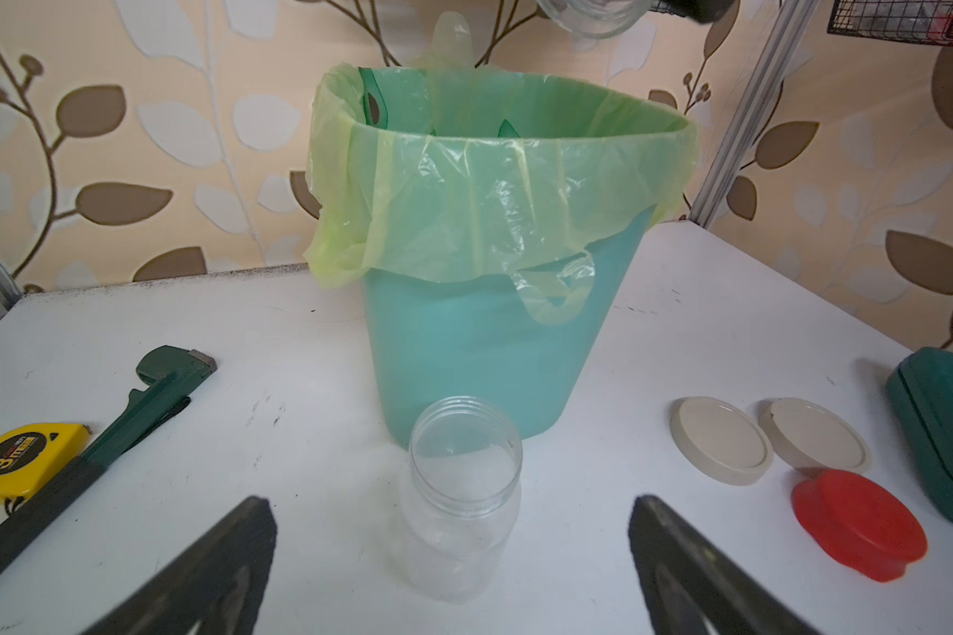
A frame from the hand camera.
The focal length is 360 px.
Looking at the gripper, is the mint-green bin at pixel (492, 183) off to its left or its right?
right

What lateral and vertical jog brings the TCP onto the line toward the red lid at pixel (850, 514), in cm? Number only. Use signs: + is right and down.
[30.8, 17.1]

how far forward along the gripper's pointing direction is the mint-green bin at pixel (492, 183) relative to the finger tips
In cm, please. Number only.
10.1

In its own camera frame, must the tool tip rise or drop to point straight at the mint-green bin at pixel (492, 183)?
up

